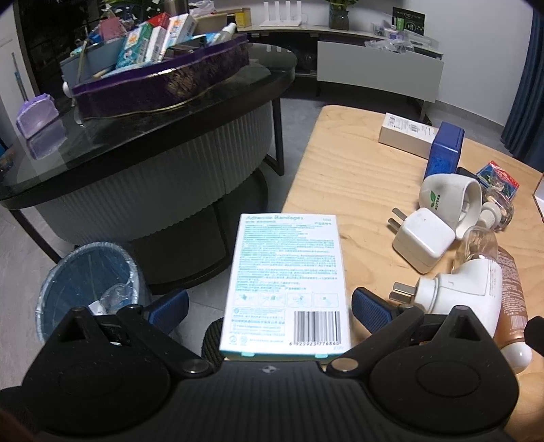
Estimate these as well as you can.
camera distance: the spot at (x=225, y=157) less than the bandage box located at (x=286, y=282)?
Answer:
No.
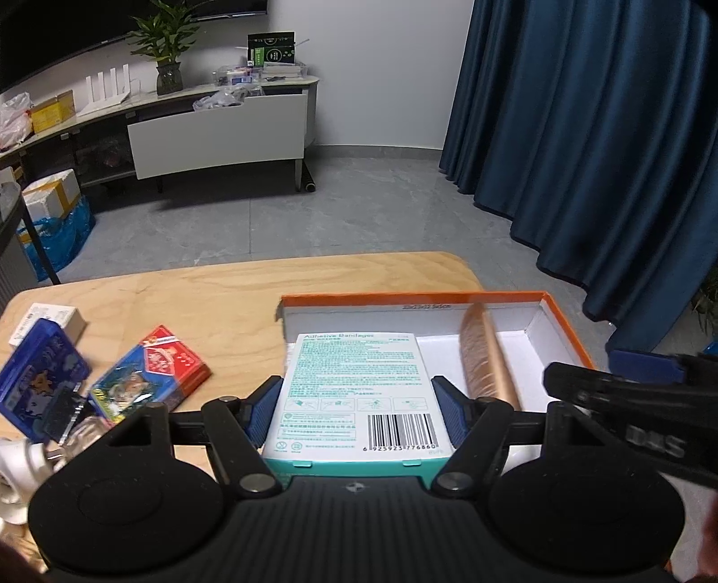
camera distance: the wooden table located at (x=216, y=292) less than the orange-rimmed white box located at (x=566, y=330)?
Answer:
No.
